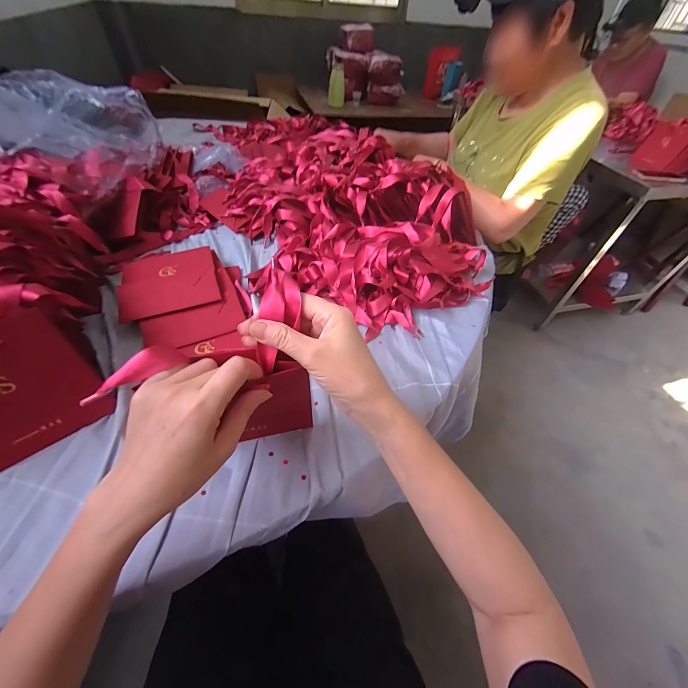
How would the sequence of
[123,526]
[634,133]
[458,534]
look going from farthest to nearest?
[634,133], [458,534], [123,526]

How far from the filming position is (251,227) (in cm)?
60.2

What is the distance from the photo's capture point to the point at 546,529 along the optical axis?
3.311 feet

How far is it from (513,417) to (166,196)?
144.5 cm

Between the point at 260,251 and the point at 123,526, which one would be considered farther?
the point at 260,251

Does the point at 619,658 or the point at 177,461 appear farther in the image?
the point at 619,658

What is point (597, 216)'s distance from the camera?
6.808 feet

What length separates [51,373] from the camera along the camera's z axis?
31.8 centimetres

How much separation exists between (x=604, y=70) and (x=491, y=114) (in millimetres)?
1806

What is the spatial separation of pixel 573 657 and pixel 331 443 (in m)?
0.252

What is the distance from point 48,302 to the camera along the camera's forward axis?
11.76 inches

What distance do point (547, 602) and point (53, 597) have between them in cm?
34.9

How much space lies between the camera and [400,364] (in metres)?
0.438

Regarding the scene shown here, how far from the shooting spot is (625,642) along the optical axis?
850 millimetres

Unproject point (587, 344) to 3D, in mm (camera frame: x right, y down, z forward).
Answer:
(1301, 1, 1613)

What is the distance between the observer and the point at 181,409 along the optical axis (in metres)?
0.197

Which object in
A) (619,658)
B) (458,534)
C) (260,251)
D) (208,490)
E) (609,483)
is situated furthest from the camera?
(609,483)

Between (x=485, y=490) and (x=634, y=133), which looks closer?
(x=485, y=490)

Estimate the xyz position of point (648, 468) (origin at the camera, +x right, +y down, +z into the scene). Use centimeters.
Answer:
(116.5, 47.5, 115.5)

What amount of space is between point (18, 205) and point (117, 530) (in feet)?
1.558

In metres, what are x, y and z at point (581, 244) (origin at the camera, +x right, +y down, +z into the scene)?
(1.722, -0.718, 2.186)

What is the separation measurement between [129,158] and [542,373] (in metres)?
1.672

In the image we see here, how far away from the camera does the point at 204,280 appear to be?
0.470 m
